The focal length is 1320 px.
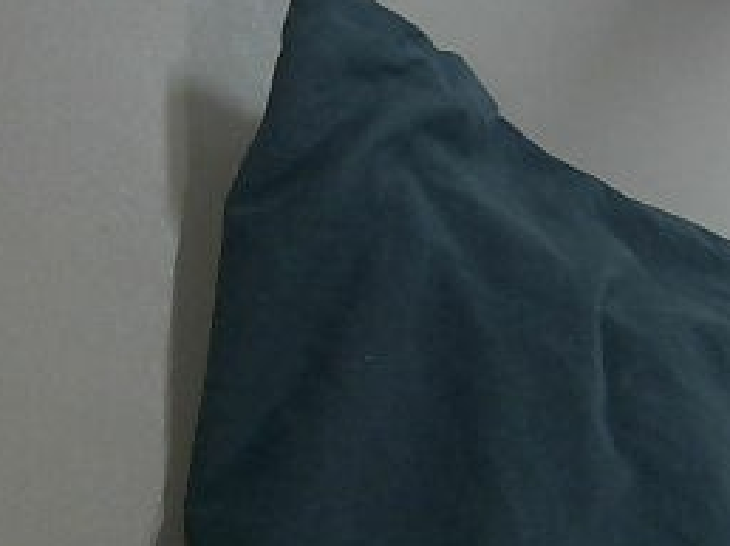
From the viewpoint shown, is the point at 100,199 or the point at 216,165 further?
the point at 216,165

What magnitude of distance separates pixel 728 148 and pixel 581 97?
7.1cm

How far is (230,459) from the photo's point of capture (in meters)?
0.310

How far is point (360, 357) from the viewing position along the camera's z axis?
13.01 inches

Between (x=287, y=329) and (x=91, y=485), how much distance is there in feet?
0.203

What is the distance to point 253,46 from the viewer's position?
371 mm

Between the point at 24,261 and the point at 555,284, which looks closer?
the point at 24,261

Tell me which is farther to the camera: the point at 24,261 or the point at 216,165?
the point at 216,165

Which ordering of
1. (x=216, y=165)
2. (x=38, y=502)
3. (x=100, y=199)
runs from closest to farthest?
(x=38, y=502), (x=100, y=199), (x=216, y=165)

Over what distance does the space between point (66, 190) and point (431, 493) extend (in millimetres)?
118

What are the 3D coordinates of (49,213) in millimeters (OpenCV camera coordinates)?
(-75, -14, 315)

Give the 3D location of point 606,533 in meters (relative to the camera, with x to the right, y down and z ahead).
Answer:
(0.066, 0.071, 0.353)

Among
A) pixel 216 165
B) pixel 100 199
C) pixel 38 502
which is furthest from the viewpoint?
pixel 216 165

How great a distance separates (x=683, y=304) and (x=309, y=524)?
0.168 metres

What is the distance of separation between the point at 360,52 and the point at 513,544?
135mm

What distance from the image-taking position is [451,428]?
0.340 meters

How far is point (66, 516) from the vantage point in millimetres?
290

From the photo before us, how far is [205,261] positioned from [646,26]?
0.212 m

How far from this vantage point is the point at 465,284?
35.3 centimetres

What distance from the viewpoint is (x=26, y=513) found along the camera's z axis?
11.23 inches

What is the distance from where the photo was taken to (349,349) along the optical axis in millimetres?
329

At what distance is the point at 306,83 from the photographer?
1.120ft

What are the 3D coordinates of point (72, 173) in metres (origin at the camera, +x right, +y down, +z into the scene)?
(-0.071, -0.024, 0.323)
